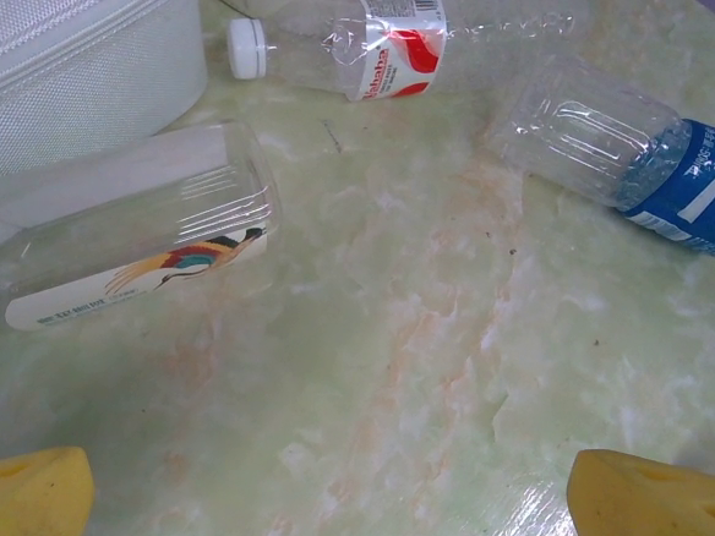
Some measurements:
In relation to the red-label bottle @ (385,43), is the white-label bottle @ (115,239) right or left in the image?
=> Left.
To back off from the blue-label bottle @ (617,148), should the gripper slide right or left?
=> Left.
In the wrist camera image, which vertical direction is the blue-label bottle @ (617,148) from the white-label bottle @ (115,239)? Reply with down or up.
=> Up.
